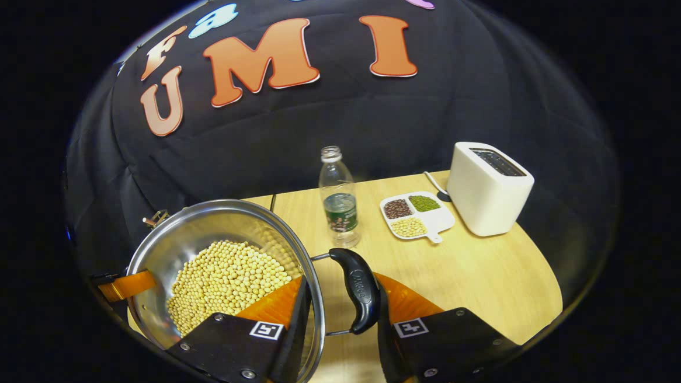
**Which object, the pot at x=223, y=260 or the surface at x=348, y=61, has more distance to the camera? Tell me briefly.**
The surface at x=348, y=61 is further away.

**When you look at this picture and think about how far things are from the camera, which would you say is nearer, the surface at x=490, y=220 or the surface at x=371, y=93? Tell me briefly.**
That's the surface at x=490, y=220.

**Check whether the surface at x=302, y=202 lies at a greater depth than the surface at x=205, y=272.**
yes

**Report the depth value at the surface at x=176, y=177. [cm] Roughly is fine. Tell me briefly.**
It's roughly 54cm from the lens.

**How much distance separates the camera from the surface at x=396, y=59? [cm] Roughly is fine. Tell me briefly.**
The camera is 42cm from the surface at x=396, y=59.

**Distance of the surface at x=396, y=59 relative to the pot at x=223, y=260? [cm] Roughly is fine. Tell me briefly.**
roughly 68cm

